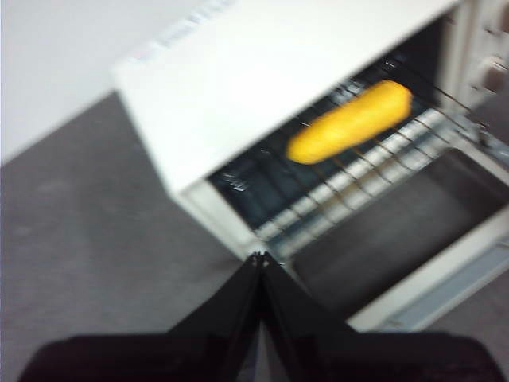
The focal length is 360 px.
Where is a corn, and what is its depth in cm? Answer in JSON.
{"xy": [350, 120], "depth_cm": 32.5}
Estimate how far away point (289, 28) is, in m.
0.331
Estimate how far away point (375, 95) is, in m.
0.333
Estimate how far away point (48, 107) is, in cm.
71.0
